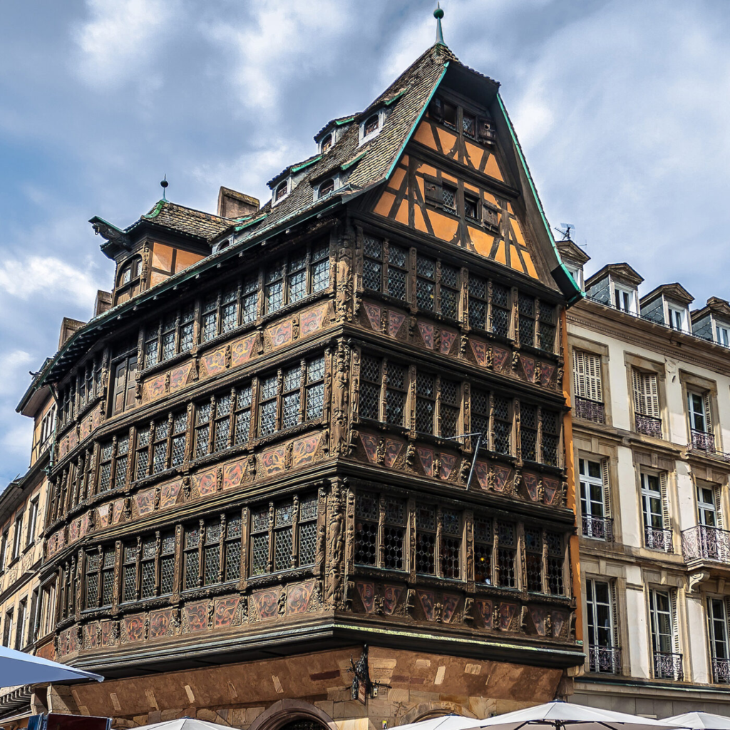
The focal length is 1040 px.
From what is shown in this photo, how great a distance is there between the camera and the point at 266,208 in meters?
23.1

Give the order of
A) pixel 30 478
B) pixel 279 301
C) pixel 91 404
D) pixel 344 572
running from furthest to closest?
pixel 30 478
pixel 91 404
pixel 279 301
pixel 344 572

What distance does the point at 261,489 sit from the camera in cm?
1666

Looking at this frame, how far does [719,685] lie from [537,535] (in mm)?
5532

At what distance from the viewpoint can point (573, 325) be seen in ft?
69.9

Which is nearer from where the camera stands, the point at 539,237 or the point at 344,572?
the point at 344,572

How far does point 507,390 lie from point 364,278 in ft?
11.3

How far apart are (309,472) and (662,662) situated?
8672mm

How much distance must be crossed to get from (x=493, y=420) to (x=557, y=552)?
2642mm

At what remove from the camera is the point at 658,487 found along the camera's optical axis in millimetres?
21672

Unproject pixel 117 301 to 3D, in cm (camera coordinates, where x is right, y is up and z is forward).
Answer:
(-555, 141, 2334)

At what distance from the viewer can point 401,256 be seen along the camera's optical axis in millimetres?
17938

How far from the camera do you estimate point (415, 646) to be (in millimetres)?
15750

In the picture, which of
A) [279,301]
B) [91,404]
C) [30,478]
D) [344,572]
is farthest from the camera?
[30,478]

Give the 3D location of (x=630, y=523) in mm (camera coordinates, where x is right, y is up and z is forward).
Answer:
(5253, -3138, 20625)

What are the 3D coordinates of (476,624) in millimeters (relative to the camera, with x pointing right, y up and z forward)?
(1784, -4155, 16672)

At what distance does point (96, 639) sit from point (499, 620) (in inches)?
295

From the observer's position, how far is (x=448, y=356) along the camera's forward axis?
1775 centimetres

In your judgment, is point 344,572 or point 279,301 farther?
point 279,301

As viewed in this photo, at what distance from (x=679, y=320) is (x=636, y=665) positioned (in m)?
8.12

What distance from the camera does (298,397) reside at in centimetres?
1691

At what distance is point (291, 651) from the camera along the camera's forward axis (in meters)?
15.8

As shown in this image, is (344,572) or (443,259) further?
(443,259)
